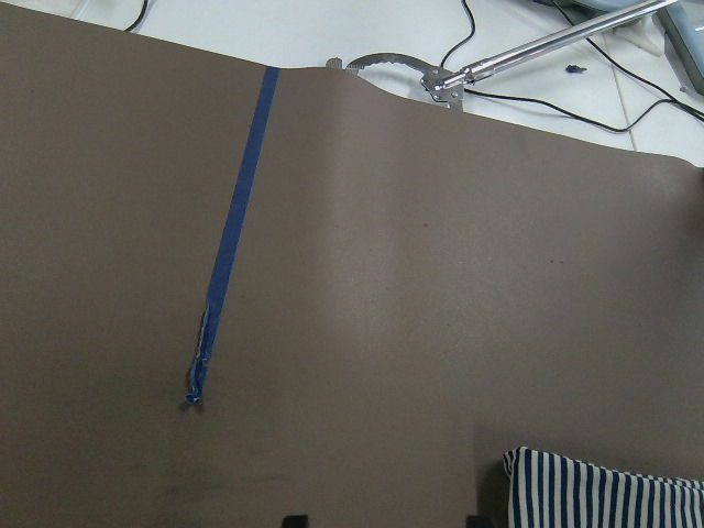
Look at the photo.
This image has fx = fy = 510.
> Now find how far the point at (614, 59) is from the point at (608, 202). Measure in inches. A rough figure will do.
16
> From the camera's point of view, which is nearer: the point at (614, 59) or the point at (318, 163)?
point at (318, 163)
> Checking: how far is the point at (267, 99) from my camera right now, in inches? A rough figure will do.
14
